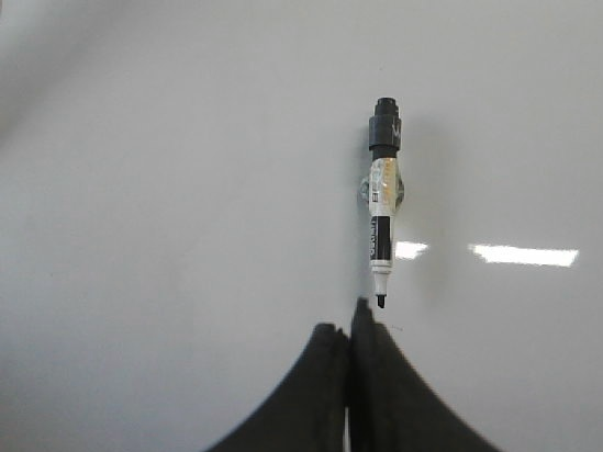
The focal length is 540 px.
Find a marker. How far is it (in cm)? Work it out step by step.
Pixel: (384, 125)
Edge pixels: (383, 307), (386, 98)
Apparent span = √((386 - 383)² + (307 - 98)²) = 209 px
True span ≈ 13.6 cm
Depth = focal length × true span / apparent span = 540 × 13.6 / 209 = 35.1 cm
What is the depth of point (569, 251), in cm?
36.3
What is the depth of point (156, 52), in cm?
38.4
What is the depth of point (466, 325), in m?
0.36
